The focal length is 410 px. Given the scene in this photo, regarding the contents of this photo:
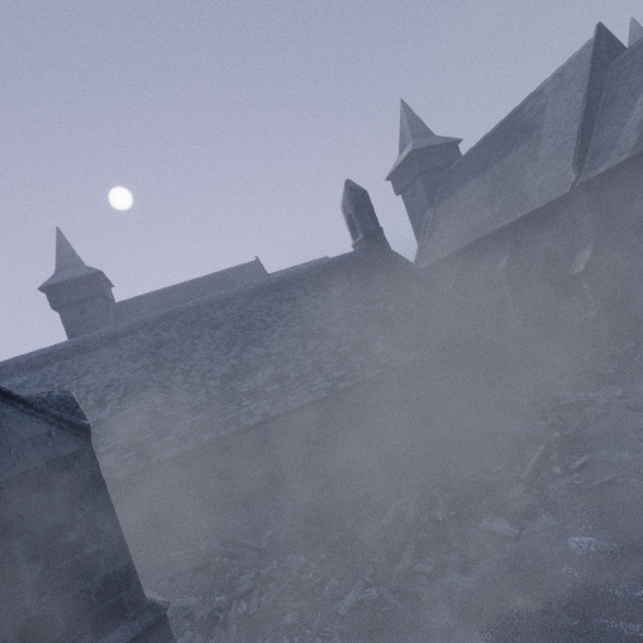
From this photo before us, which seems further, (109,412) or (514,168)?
(514,168)

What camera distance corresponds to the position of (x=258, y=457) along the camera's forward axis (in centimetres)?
1458

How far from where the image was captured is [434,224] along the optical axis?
95.6 feet

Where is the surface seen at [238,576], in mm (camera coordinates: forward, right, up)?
(9081, -1950, -5990)

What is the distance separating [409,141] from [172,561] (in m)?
31.0

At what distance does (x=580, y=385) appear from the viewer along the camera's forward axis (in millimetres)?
14340

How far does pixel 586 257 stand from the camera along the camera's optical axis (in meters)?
16.9

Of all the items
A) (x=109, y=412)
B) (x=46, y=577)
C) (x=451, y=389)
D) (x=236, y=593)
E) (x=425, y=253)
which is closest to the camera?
(x=46, y=577)

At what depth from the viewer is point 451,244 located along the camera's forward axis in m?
25.7

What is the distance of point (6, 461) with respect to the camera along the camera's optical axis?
4.45 metres

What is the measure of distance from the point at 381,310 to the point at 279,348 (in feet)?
17.2

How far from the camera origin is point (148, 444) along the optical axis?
1410 centimetres

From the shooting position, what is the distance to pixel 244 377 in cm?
1641

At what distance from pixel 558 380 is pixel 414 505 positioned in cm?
907

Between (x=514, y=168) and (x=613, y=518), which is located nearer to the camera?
(x=613, y=518)

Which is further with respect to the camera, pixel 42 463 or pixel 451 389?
pixel 451 389

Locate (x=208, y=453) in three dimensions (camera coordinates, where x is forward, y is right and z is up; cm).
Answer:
(1414, -408, -478)

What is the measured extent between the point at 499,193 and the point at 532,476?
685 inches

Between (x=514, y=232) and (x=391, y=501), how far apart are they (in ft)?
52.5

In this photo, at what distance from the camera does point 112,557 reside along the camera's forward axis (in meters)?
4.83

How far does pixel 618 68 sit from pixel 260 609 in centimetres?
2344

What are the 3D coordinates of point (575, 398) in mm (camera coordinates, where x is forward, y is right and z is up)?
(12423, 7657, -2360)

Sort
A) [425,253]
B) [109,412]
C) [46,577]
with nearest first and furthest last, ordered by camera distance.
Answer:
1. [46,577]
2. [109,412]
3. [425,253]
